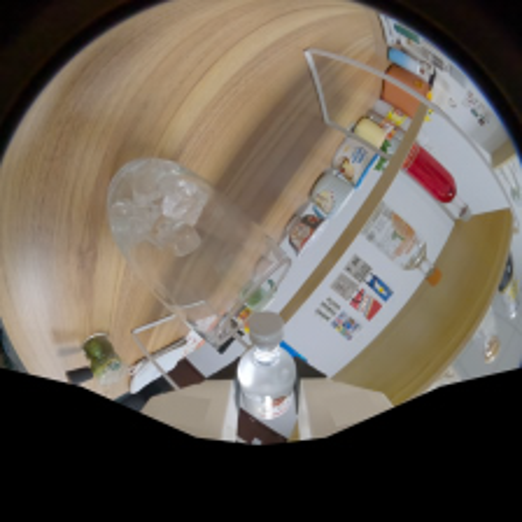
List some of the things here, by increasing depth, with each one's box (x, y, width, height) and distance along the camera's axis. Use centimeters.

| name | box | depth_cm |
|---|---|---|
| wooden shelf | [280, 105, 146, 217] | 13.7 |
| white labeled can | [333, 137, 45, 49] | 45.3 |
| white labeled can | [310, 168, 44, 51] | 49.5 |

